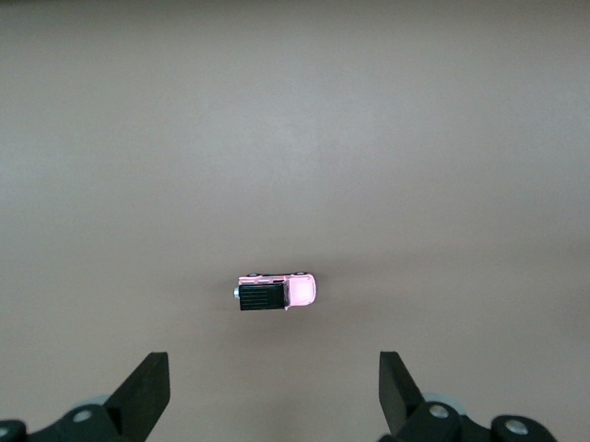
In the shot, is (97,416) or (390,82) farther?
(390,82)

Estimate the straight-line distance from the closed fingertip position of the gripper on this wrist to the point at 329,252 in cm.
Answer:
44.4

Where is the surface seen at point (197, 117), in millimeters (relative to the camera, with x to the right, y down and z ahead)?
(-163, -175, 579)

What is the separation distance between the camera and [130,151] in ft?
1.921

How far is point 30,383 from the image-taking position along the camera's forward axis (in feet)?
2.066

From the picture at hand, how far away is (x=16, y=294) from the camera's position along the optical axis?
61.3 cm

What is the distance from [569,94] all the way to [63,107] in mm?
820

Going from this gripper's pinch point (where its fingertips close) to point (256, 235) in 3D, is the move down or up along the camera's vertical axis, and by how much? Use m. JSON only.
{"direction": "up", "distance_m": 0.045}

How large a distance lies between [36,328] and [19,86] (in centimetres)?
40.9

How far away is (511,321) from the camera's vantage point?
613mm

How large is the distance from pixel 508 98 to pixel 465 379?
1.587 feet

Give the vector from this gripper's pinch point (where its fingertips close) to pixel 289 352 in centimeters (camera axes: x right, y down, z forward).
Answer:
(-0.5, 16.1, 46.0)

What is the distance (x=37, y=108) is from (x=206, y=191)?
305 millimetres

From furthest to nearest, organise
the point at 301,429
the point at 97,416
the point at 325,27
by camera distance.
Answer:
1. the point at 301,429
2. the point at 325,27
3. the point at 97,416

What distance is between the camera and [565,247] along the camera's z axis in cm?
59.7

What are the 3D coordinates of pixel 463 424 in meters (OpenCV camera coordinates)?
(0.047, 0.057, 0.101)

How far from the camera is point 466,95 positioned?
57.2 cm

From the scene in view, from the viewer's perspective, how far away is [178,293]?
61.2cm

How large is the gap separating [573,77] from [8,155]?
3.045 feet

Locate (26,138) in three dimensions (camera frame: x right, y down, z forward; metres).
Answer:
(-0.447, -0.143, 0.583)

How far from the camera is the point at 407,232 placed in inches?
23.55

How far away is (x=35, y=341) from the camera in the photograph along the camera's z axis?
0.622 metres

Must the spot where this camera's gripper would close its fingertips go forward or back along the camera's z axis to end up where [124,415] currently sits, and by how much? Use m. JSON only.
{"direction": "back", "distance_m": 0.049}

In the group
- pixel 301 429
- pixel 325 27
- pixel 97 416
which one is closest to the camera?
pixel 97 416

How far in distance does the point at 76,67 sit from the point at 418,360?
754 millimetres

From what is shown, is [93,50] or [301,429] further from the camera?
[301,429]
